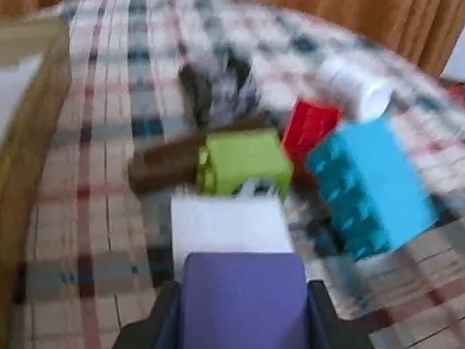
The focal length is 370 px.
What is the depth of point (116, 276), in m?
0.163
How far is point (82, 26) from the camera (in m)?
0.325
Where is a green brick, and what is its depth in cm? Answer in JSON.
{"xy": [244, 163], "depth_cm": 18.1}
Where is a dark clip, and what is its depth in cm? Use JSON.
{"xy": [214, 81], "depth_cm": 23.2}
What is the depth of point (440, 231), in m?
0.200
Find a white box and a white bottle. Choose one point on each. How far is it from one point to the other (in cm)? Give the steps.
White box: at (229, 224), depth ≈ 16.4 cm
White bottle: at (357, 87), depth ≈ 25.3 cm
Offset in the image plane ≈ 12.8 cm
Depth offset = 25.3 - 16.4 = 8.9 cm
Total distance = sqrt(offset in the image plane^2 + depth offset^2) = sqrt(12.8^2 + 8.9^2) = 15.6 cm
